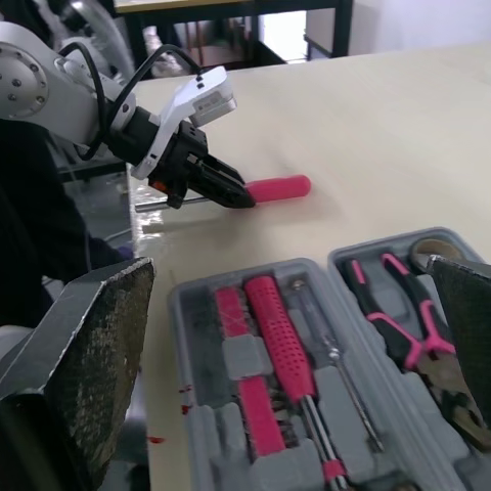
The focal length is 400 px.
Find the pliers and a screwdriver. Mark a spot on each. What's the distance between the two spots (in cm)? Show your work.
Pliers: pixel (430, 357), depth ≈ 25.2 cm
Screwdriver: pixel (311, 309), depth ≈ 28.8 cm
Difference in the image plane ≈ 7.5 cm
Depth difference = 28.8 − 25.2 = 3.6 cm
Total distance = √(difference in the image plane² + depth difference²) = √(7.5² + 3.6²) = 8.3 cm
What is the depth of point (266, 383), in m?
0.242
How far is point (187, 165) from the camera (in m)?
0.350
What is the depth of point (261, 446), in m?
0.214
